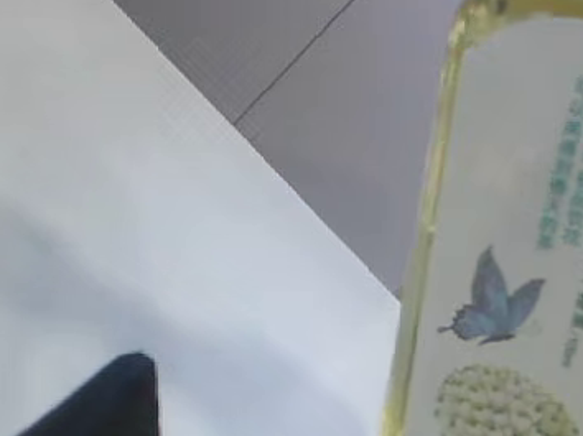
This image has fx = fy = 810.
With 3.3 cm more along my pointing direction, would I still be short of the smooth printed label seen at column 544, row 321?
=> No.
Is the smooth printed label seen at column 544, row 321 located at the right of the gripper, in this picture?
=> Yes.
